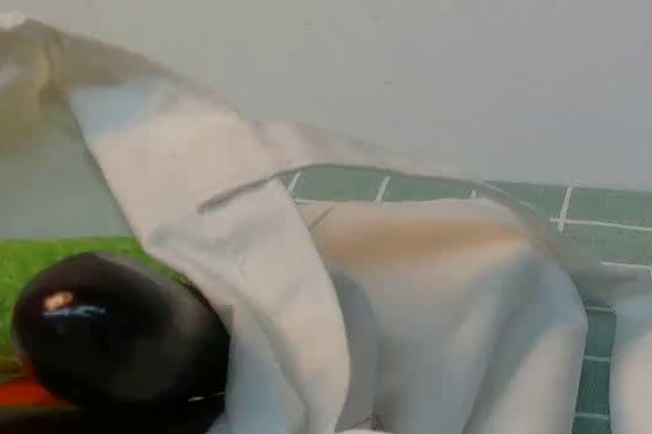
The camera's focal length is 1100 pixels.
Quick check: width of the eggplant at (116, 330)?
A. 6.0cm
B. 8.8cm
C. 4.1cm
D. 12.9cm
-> C
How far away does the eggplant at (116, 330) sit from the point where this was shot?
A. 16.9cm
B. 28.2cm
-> B
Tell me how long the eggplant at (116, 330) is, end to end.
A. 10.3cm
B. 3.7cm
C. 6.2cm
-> C
